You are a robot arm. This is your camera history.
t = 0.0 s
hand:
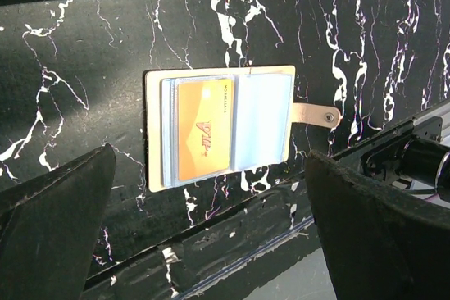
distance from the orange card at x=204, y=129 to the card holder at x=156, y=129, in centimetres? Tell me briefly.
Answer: Around 4.2 cm, point to point.
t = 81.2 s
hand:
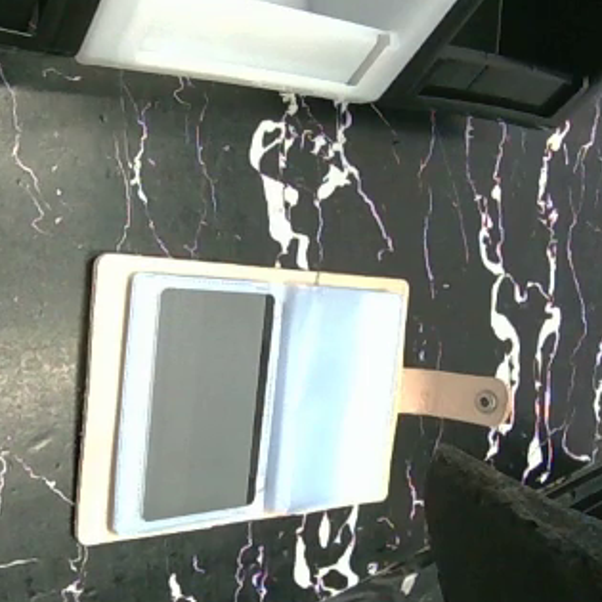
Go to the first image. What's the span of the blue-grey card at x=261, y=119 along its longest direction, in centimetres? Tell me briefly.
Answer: Probably 9.3 cm.
